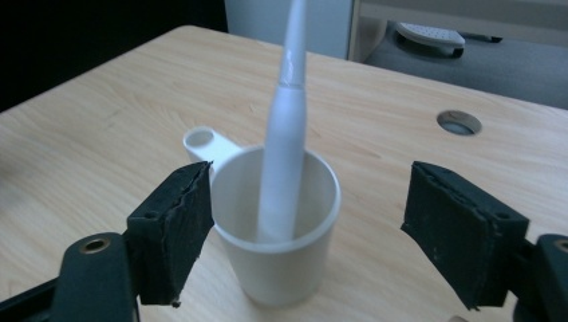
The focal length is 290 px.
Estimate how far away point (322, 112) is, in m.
0.377
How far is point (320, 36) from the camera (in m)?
1.401
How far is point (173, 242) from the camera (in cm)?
6.8
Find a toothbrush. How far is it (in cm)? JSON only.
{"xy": [284, 140], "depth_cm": 16.6}
